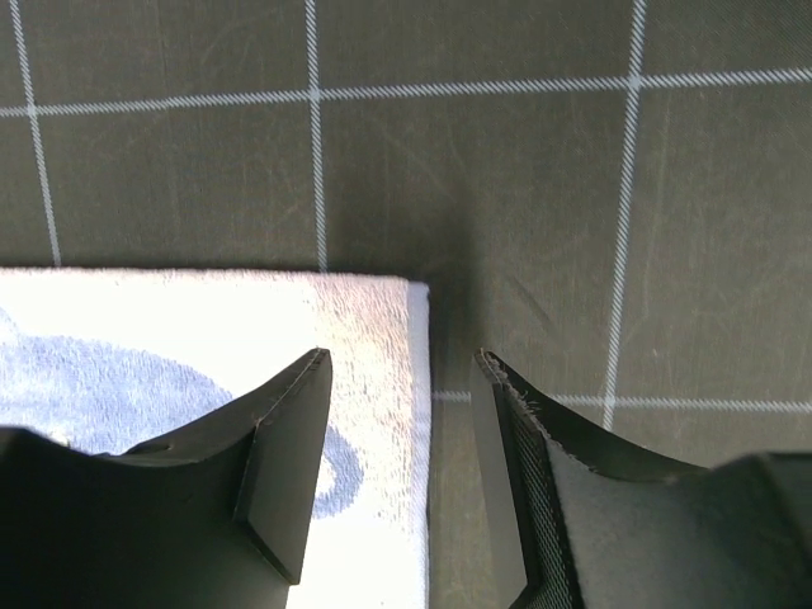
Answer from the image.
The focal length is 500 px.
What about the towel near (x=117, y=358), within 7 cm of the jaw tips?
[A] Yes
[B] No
B
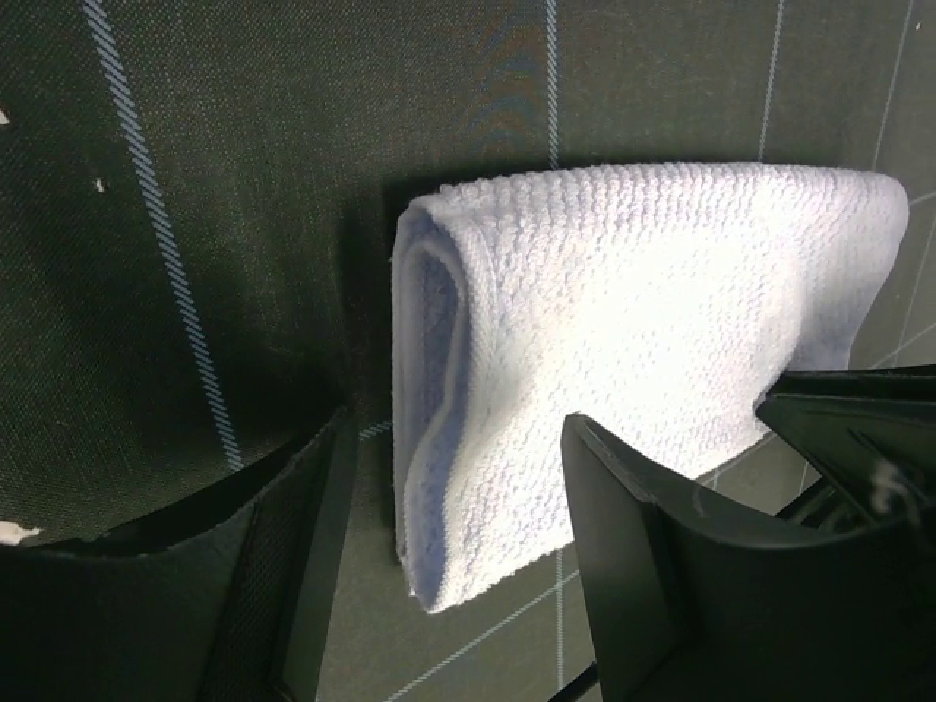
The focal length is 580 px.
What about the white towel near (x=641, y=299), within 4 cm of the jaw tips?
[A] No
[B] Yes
A
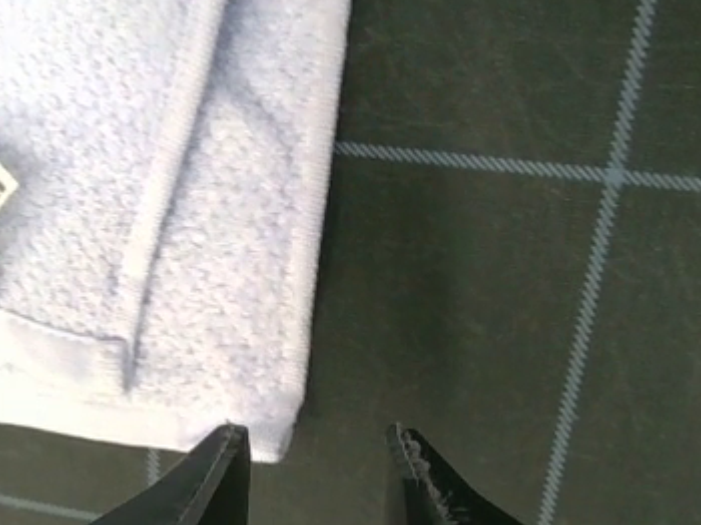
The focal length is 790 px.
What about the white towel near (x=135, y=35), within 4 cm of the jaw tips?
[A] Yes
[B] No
B
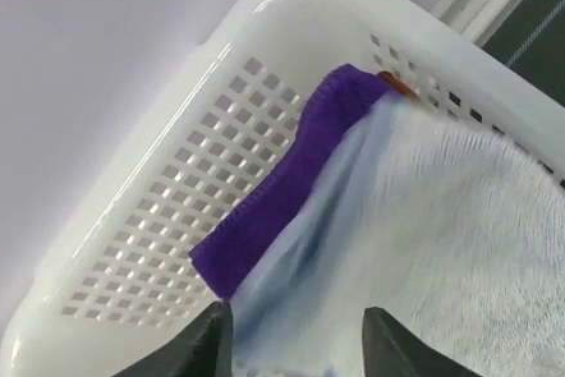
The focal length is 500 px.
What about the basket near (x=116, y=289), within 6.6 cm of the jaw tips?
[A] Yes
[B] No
B
